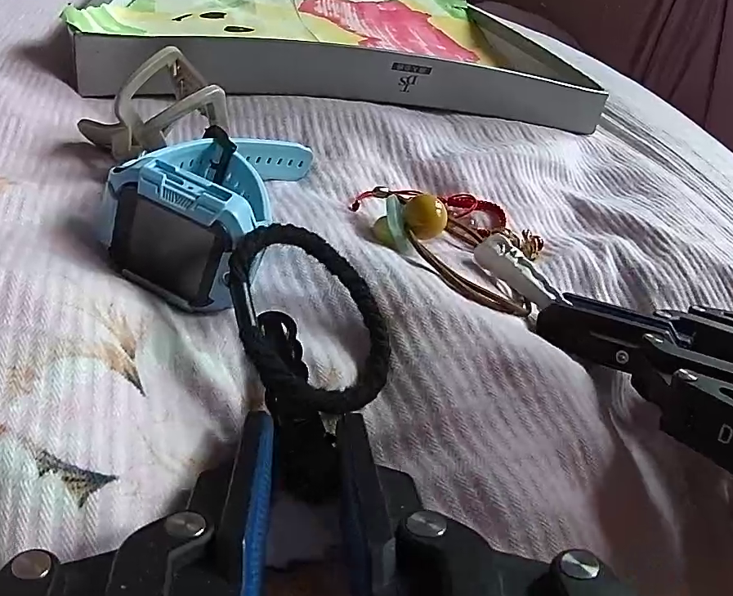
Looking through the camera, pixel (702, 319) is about 17 cm away.
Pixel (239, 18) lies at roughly 36 cm from the camera.
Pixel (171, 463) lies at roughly 9 cm from the camera.
